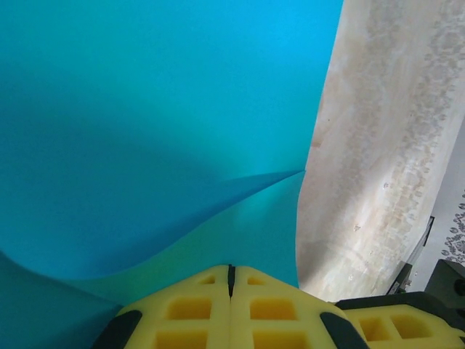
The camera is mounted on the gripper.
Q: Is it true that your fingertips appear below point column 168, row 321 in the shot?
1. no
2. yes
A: 1
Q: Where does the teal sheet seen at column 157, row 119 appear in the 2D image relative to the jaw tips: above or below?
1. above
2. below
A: 1
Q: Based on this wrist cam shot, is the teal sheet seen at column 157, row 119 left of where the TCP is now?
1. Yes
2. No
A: 1
